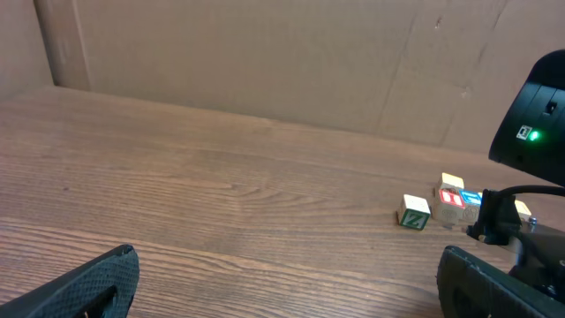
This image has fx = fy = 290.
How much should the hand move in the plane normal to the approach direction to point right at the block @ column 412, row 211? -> right: 16.4 cm; down: 14.6 cm
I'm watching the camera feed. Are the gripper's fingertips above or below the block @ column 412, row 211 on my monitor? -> below
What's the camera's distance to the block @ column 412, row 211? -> 36.2 cm
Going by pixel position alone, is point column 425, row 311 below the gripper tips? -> yes
